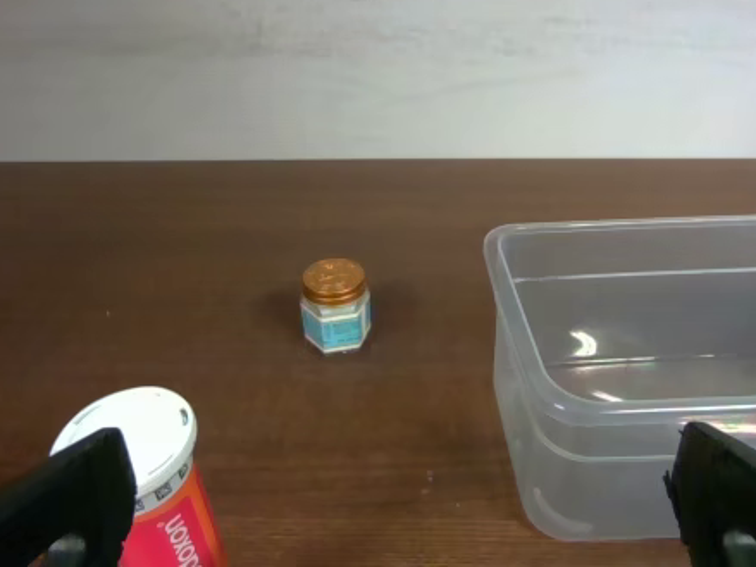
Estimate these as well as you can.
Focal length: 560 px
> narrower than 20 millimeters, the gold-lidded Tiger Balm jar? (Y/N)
N
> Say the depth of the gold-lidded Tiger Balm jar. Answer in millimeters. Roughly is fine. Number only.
340
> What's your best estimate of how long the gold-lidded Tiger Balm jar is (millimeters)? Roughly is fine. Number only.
59
